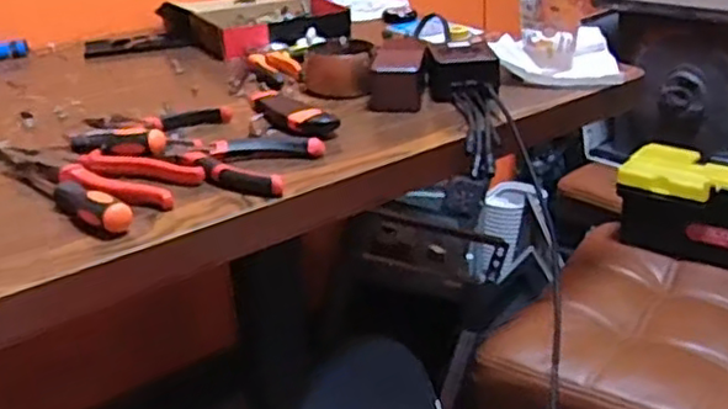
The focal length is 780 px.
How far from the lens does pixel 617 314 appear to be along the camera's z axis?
38.13 inches

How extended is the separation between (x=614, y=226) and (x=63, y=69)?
2.567 ft

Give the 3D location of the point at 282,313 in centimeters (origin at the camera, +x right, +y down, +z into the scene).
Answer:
(-11.2, 15.2, 111.1)

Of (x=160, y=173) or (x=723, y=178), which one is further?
(x=723, y=178)

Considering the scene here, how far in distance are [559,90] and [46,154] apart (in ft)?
1.776

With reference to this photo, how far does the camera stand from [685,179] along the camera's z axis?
3.349ft

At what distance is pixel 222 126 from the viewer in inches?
32.56

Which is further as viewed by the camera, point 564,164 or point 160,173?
point 564,164

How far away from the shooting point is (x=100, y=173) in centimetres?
69.1

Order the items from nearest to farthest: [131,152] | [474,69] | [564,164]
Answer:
[131,152] < [474,69] < [564,164]

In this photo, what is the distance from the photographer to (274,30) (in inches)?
41.21

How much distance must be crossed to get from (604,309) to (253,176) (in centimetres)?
52.6

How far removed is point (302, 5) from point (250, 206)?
1.865 ft

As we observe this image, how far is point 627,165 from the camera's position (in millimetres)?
1076

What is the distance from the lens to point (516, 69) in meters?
0.867

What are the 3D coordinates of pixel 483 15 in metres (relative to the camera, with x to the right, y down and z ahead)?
(0.252, -0.398, 1.612)

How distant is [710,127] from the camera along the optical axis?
1.177 metres

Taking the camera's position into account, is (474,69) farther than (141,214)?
Yes

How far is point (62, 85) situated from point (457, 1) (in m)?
0.940

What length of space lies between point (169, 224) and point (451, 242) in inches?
29.94

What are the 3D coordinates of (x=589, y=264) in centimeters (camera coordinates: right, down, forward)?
(32.6, 8.6, 111.1)

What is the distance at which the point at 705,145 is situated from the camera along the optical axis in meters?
1.200

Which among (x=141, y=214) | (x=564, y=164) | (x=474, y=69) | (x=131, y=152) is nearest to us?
(x=141, y=214)
